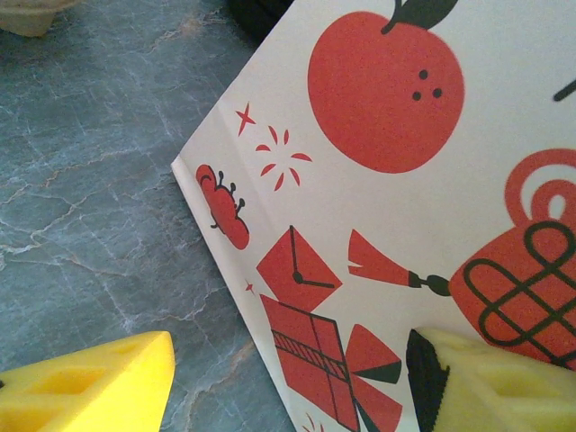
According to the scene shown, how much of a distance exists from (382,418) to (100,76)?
186 mm

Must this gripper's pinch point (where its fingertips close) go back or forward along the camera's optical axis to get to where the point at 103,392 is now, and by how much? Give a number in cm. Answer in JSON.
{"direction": "back", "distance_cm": 3.1}

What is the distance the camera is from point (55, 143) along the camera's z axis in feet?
0.50

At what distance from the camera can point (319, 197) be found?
3.79 inches

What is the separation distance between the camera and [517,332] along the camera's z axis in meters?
0.07

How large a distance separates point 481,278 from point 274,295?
71 mm

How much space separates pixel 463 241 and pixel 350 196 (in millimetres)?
28

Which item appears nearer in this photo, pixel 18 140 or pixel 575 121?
pixel 575 121

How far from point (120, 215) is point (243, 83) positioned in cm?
8.9

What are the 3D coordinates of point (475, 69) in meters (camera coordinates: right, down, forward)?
(0.035, -0.027, 0.064)

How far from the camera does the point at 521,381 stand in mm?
69

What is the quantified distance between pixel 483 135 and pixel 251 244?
81mm

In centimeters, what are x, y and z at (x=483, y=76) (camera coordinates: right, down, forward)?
(3.6, -2.5, 6.3)

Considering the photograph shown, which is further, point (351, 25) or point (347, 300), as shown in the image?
point (347, 300)

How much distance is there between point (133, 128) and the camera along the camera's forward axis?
0.558 ft

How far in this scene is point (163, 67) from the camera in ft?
0.61

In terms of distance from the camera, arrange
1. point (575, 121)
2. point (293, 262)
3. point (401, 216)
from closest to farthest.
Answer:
point (575, 121), point (401, 216), point (293, 262)

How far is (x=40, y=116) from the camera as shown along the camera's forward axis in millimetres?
152

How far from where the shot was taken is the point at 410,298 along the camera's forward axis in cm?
8.5

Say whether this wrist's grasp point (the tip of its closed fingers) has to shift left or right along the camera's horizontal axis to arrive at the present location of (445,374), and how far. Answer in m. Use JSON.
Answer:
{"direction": "right", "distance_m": 0.032}

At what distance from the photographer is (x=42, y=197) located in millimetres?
144

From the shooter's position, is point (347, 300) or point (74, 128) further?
point (74, 128)

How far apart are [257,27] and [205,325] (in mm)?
165

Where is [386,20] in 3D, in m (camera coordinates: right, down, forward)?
(0.021, -0.040, 0.071)

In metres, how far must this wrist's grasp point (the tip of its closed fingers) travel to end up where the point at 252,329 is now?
0.06

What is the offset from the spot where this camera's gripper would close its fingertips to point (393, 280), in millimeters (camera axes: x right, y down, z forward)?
(26, -19, -6)

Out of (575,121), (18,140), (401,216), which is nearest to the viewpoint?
(575,121)
